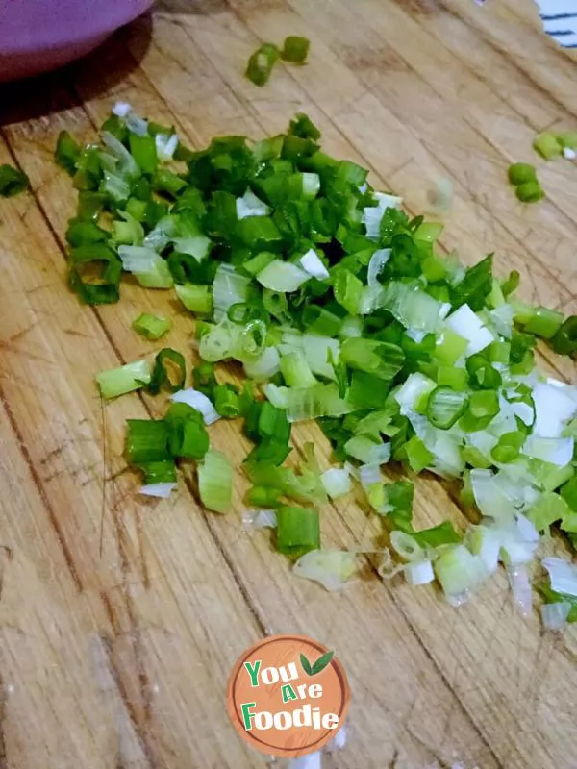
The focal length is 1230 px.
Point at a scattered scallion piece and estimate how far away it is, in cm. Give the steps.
Position in the image: (215, 482)
Endpoints: (213, 449), (218, 511)
Span in pixels = sqrt((218 - 213)^2 + (511 - 449)^2) = 62 px
True span: about 1.3 cm
Distance from the camera = focal length * true span / span in pixels = 1230 * 1.3 / 62 = 25.8 cm
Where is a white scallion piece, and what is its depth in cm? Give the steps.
Position in the image: (327, 567)
Endpoints: (293, 566), (356, 568)
Span in pixels = sqrt((356 - 293)^2 + (568 - 566)^2) = 63 px
True span: about 1.3 cm
Distance from the camera = focal length * true span / span in pixels = 1230 * 1.3 / 63 = 25.4 cm
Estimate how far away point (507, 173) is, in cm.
33.6
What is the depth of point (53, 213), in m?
0.303
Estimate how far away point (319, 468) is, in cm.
26.8
